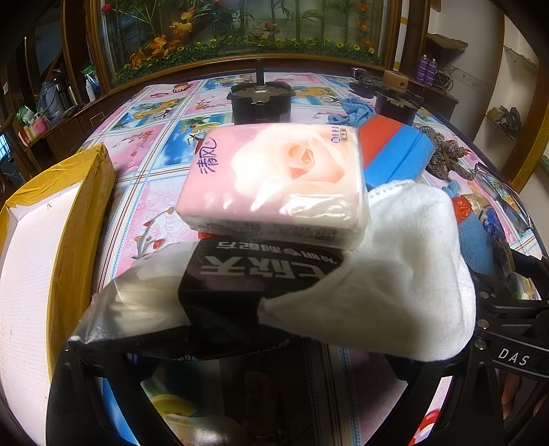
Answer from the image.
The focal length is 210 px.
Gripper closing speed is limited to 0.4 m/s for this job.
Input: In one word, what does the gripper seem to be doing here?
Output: Grasping
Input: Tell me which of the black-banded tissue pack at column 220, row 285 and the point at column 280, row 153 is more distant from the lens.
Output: the point at column 280, row 153
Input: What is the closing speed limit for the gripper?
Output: 0.4 m/s
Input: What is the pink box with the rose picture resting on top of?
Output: A white packet with a black band
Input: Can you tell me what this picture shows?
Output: A gripper holds a white packet with a black band and a pink rose-printed box above a table with a colourful patterned cloth and assorted items.
